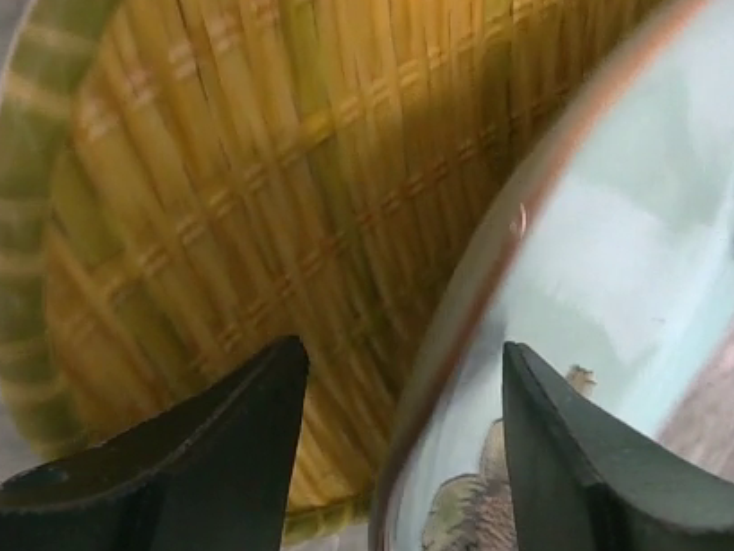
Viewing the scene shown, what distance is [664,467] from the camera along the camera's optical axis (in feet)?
0.260

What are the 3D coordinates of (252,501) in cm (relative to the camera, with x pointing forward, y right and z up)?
(11.0, -1.7, -3.5)

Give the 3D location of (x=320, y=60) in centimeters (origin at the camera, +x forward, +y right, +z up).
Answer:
(14.0, -0.9, 4.3)

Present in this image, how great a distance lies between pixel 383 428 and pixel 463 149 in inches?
2.76

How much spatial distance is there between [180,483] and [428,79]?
106mm

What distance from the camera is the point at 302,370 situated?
0.474 feet

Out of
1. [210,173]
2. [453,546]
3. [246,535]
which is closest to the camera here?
[246,535]

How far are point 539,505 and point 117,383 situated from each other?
0.259 feet

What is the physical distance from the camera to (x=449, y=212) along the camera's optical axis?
0.544ft

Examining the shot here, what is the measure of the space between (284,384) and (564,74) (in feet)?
0.337

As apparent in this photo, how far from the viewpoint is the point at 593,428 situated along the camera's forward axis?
3.69 inches

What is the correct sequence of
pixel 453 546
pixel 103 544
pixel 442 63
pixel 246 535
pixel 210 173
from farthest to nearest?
pixel 453 546 > pixel 442 63 > pixel 210 173 > pixel 246 535 > pixel 103 544

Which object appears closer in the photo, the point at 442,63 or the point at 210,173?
the point at 210,173

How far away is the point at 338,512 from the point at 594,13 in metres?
0.139

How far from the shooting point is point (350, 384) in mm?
164

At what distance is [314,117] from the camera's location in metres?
0.143

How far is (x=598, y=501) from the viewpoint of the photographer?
0.221 feet

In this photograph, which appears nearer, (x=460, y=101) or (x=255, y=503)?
(x=255, y=503)

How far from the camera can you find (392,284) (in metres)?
0.161

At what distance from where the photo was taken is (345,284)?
6.10 inches

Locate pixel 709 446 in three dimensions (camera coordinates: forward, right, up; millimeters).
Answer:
(333, 170, -85)

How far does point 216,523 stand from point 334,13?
96 millimetres
